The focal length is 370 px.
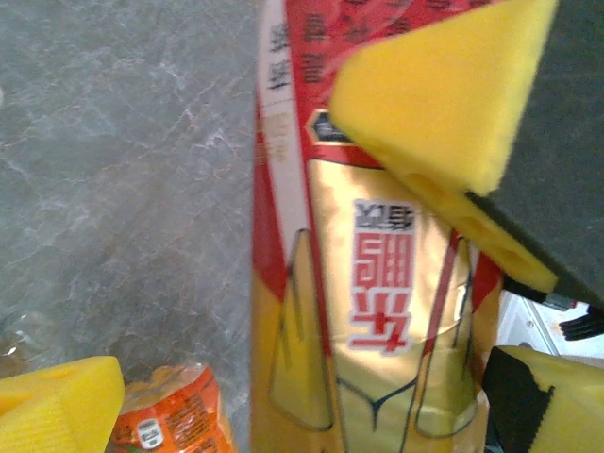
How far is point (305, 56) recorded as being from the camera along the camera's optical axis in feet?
0.276

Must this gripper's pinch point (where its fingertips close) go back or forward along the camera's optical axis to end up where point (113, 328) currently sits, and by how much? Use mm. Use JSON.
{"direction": "forward", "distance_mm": 155}

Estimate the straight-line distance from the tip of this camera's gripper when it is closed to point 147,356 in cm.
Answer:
20.2

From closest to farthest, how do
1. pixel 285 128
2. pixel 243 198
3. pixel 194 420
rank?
pixel 285 128, pixel 194 420, pixel 243 198

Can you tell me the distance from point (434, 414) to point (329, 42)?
8.9cm

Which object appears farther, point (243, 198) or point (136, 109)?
point (243, 198)

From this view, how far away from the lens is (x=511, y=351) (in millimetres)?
84

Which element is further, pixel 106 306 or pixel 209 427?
pixel 106 306

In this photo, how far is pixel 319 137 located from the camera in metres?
0.082

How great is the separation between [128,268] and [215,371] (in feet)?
0.333

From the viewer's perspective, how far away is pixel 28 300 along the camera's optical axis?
0.224m

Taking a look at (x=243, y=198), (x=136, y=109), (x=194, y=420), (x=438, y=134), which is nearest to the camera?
(x=438, y=134)

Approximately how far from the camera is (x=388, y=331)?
0.084 meters

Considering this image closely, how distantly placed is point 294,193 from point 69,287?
216mm

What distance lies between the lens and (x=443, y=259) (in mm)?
85

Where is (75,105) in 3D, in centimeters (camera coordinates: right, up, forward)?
(-16.1, 8.9, 26.6)

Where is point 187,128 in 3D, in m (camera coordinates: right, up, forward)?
(-0.095, 0.085, 0.319)

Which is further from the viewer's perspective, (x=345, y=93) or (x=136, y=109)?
(x=136, y=109)

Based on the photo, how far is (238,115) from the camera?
35.6 centimetres

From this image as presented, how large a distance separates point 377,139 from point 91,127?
263mm

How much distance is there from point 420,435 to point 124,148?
0.275 meters

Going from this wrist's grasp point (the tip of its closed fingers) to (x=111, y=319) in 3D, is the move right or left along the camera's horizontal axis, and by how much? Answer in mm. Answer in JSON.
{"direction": "left", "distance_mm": 127}

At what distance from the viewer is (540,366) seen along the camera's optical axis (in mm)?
76

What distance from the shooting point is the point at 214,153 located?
0.330m

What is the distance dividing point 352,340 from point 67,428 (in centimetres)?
6.2

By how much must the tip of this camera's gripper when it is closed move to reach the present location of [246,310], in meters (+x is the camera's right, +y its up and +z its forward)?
(-0.044, -0.036, 0.219)

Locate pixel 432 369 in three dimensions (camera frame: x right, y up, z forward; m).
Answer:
(0.032, -0.033, 0.086)
